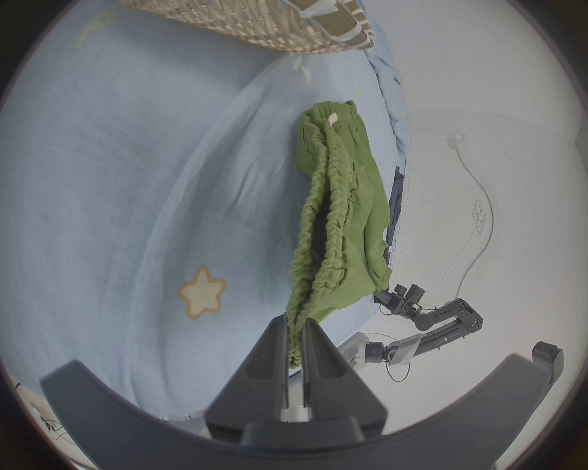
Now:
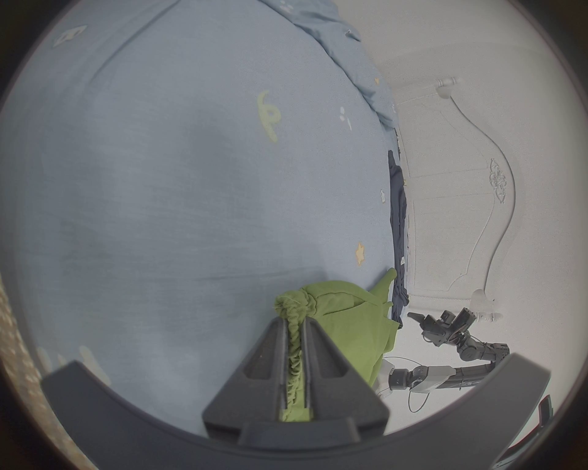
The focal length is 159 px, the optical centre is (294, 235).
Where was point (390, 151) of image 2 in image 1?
[397, 166]
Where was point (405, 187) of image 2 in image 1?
[402, 205]
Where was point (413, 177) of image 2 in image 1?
[410, 199]
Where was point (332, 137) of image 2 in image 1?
[373, 120]
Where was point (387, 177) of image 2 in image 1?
[392, 176]
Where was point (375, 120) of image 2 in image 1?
[393, 140]
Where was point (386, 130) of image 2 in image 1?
[399, 153]
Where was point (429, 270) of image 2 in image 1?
[408, 276]
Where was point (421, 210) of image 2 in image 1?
[411, 225]
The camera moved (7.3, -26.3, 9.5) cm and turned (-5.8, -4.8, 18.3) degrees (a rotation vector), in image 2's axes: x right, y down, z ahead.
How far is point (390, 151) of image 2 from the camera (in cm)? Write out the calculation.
Same point in image 1: (397, 166)
Lens distortion: too large to triangulate
Estimated depth ≈ 53.6 cm
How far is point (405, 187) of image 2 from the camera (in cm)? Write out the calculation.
Same point in image 1: (402, 205)
Lens distortion: too large to triangulate
Estimated depth ≈ 77.6 cm
